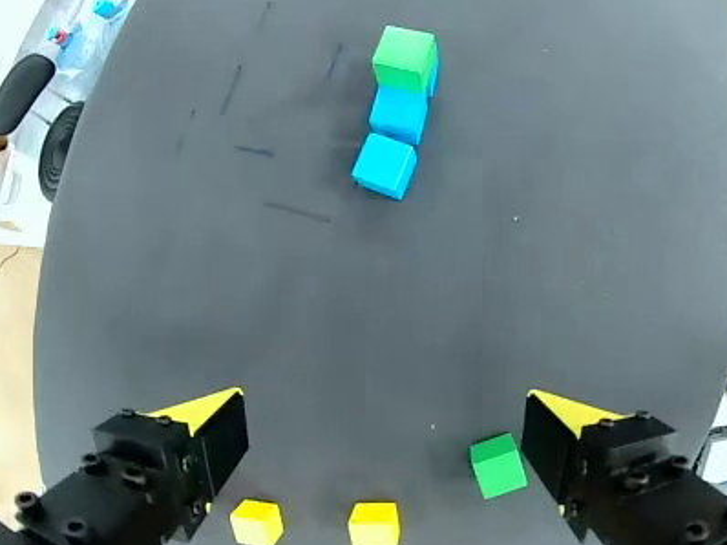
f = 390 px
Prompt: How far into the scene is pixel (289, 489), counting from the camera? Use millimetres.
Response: 269

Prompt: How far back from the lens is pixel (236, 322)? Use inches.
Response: 11.0

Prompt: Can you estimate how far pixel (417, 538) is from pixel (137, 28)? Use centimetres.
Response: 57.1

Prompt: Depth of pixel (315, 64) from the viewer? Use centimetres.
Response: 26.9

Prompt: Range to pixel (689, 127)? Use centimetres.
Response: 20.7

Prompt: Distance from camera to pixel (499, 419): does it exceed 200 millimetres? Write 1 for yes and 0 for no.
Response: 1

